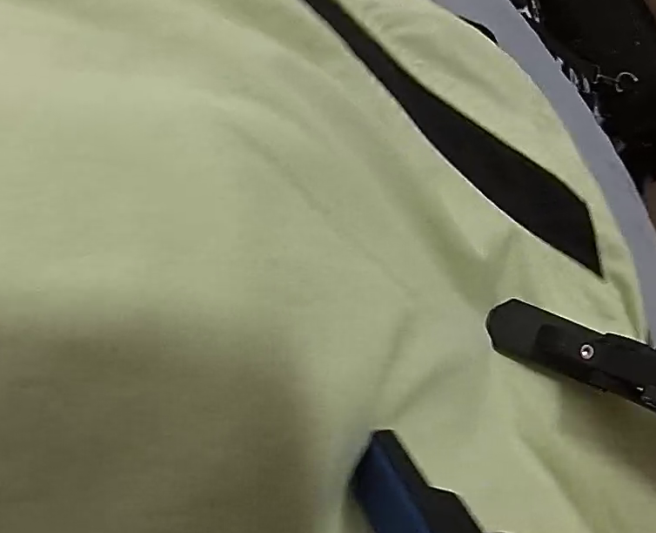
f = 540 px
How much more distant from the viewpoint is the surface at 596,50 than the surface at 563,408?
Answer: About 47 cm further away.
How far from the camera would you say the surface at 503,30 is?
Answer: Depth: 43 cm.
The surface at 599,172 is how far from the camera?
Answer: That's 39 cm.
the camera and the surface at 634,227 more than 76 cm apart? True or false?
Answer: False.
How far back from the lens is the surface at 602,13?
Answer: Roughly 63 cm.
